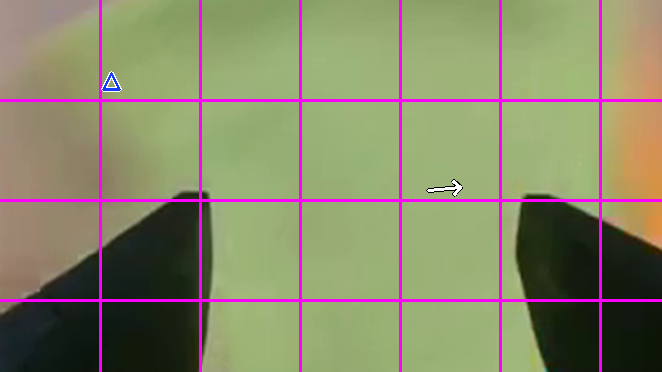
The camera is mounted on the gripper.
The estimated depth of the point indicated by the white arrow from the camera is 25 centimeters.
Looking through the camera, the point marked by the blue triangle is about 24 centimeters away.
